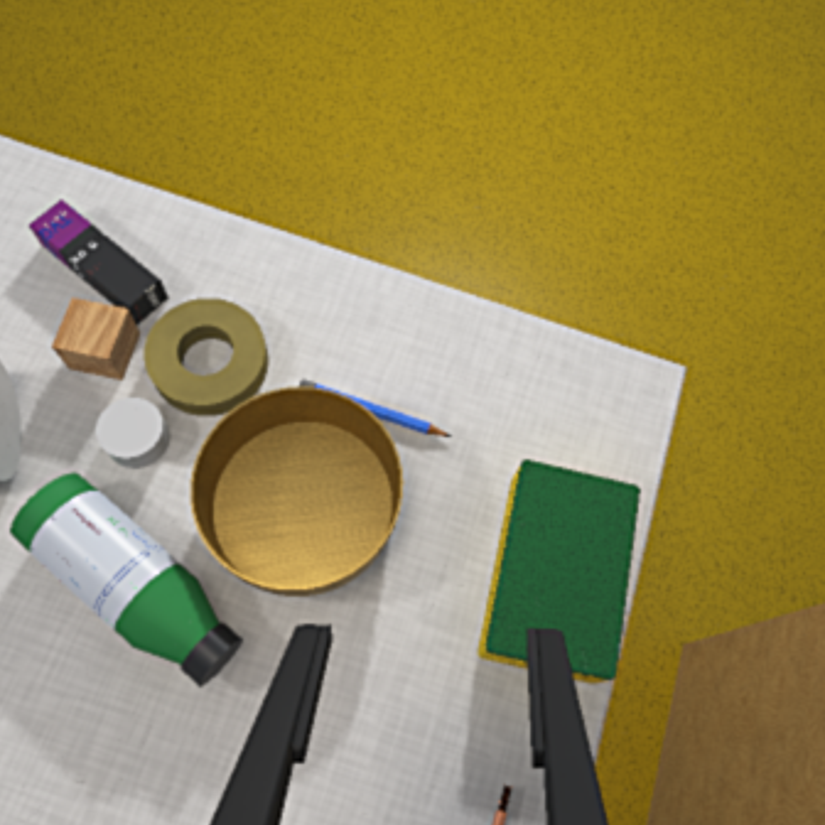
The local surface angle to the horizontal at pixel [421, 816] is 0 degrees.
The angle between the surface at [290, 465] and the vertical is 90 degrees.
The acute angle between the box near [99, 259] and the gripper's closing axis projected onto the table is 37 degrees.
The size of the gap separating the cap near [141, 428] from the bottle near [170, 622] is 1.8 cm.
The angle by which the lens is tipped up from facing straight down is 21 degrees.
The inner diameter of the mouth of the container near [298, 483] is 10.6 cm.
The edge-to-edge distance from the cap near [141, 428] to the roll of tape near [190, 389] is 0.9 cm.
